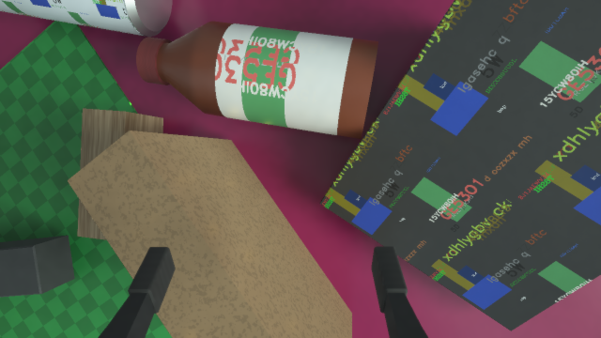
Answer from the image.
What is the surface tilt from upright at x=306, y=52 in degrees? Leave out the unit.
66

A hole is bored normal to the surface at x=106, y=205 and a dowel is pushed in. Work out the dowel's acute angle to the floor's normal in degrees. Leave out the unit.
0

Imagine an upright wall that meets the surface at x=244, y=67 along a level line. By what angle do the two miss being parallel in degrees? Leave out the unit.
87

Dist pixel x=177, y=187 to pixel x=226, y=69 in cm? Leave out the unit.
8.3

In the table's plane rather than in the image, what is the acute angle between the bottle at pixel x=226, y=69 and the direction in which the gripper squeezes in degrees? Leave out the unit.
10

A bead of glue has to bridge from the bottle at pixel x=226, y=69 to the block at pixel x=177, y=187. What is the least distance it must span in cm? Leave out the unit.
1.5

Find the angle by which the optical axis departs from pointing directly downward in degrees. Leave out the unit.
9

